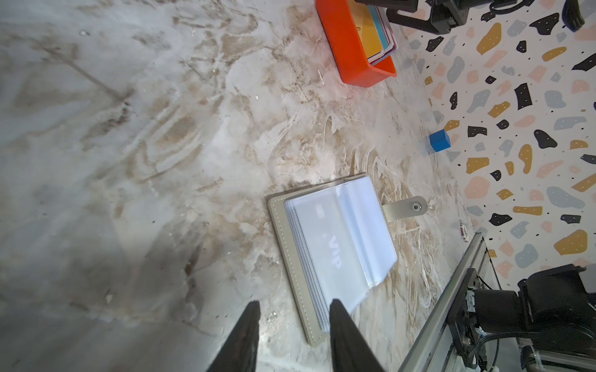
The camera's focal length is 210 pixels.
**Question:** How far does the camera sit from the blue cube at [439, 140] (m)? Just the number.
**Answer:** 0.472

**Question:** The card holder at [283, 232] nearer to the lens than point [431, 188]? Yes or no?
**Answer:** Yes

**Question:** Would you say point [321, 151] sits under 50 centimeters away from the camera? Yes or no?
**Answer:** Yes

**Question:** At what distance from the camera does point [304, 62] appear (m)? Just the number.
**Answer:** 0.235

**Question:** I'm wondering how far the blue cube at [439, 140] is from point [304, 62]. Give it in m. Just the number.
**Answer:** 0.396

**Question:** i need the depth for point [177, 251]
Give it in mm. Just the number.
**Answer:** 114

